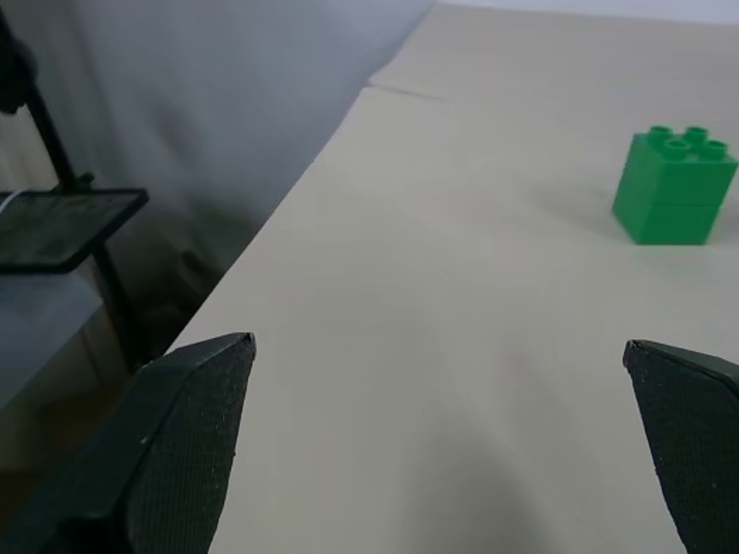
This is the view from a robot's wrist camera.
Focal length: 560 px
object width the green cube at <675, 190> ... 5 centimetres
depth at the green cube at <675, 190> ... 23 centimetres
